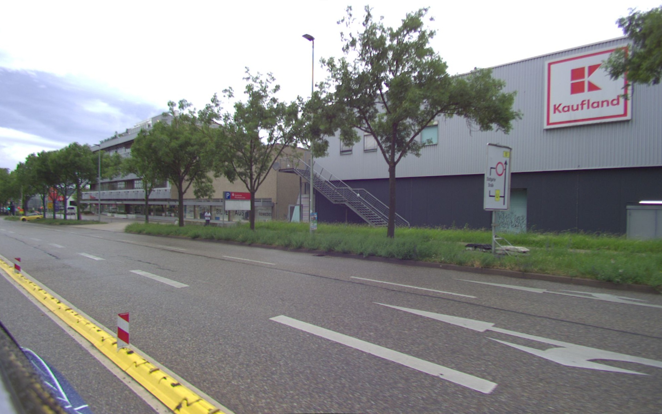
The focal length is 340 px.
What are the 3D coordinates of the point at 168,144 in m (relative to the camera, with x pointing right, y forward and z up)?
(-12.07, 26.43, 4.62)

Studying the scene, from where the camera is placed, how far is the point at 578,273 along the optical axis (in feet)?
26.2

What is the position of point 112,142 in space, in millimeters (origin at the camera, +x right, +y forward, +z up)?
(-47554, 76640, 13776)

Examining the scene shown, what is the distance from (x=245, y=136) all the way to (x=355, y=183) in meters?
14.5

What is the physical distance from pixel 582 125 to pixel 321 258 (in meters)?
18.0

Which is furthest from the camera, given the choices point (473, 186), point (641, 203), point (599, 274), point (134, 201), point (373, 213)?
point (134, 201)

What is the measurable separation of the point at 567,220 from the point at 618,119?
233 inches

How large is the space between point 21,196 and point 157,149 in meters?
72.0

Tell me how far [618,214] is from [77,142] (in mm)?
58117

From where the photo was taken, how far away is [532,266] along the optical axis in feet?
28.6

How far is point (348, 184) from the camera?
31197mm

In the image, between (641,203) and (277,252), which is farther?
(641,203)

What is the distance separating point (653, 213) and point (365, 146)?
18.7 m

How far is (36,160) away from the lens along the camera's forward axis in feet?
171

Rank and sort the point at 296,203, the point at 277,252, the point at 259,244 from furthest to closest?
the point at 296,203
the point at 259,244
the point at 277,252

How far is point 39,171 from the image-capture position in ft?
157

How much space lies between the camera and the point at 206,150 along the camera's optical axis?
790 inches

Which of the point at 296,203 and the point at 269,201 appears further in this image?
the point at 269,201

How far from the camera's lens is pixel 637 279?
7.25 metres

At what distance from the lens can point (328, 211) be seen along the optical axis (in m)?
32.6

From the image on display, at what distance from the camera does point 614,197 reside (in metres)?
19.0

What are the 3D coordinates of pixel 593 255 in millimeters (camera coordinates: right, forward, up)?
(6959, 8955, -1261)

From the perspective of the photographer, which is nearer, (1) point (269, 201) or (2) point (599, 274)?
(2) point (599, 274)
